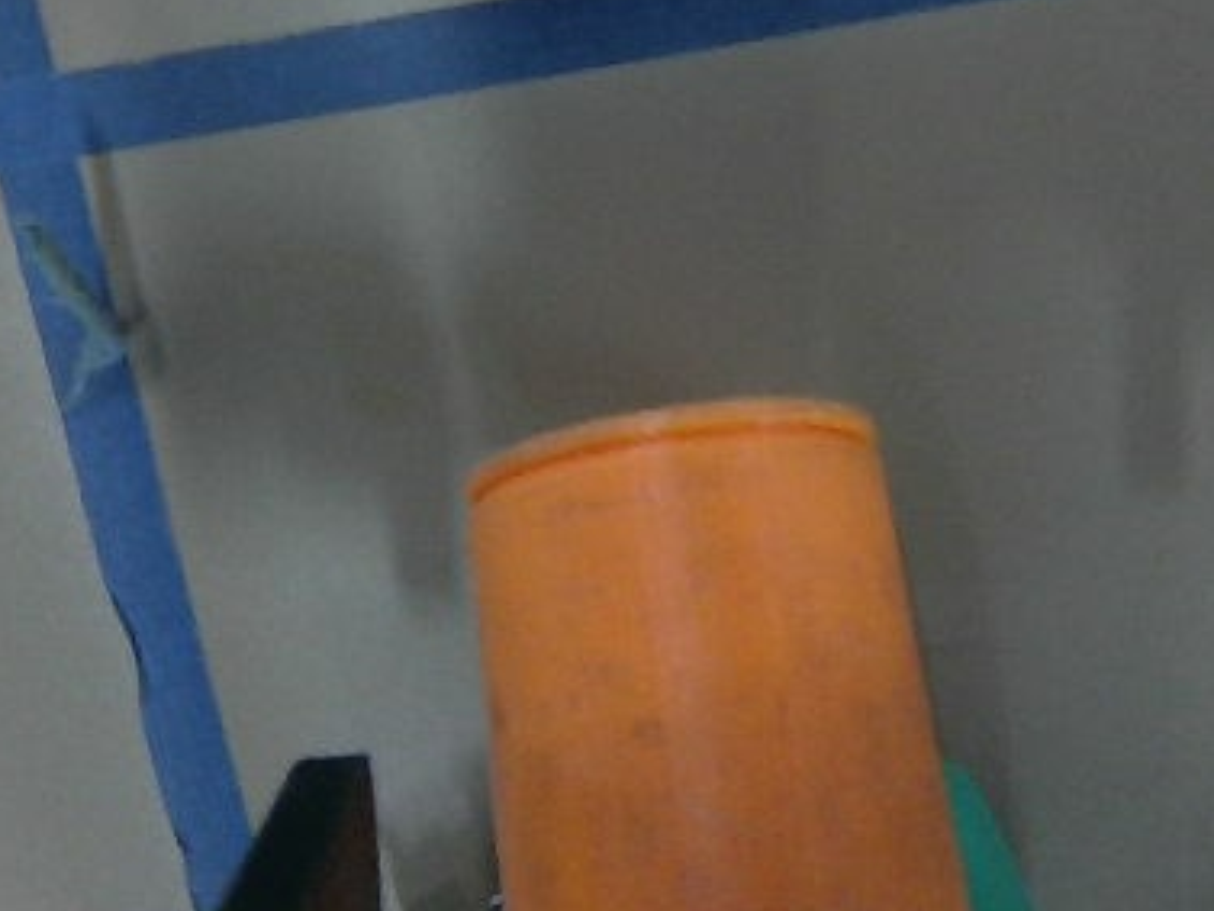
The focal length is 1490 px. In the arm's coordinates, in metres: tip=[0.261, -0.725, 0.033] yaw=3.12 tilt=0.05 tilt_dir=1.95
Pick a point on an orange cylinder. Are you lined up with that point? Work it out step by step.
Orange cylinder: at (719, 774)
Spot straight below the gripper: (810, 785)
Offset right in the image ≈ -0.010 m
Offset up in the image ≈ 0.014 m
Image right, in the arm's axes = (cos(yaw), sin(yaw)) = (cos(3.12), sin(3.12)) = (-1.000, 0.022)
Image up, in the arm's axes = (-sin(yaw), cos(yaw)) = (-0.022, -1.000)
Move = offset right × image right + offset up × image up = -0.010 × (-1.000, 0.022) + 0.014 × (-0.022, -1.000) = (0.010, -0.014) m
Target = tip + move = (0.261, -0.725) + (0.010, -0.014) = (0.271, -0.739) m
Distance to move = √(0.010² + (-0.014)²) = 0.017 m
Lined up (within 0.02 m)? 0.017 < 0.02, so yes
